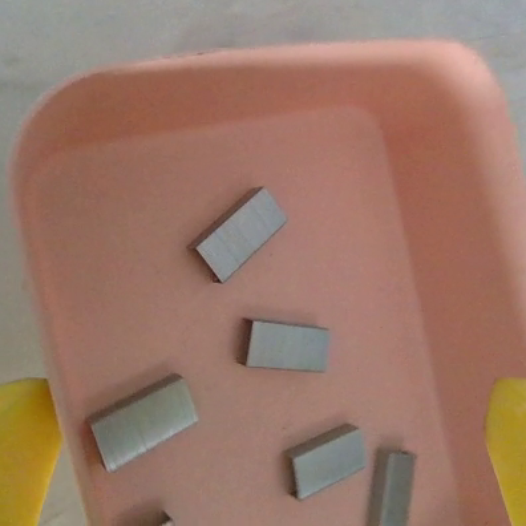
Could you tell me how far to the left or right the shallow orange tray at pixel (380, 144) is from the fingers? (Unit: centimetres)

right 3.8 centimetres

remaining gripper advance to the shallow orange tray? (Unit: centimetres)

10.1 centimetres

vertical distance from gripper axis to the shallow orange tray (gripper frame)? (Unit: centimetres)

up 1.4 centimetres

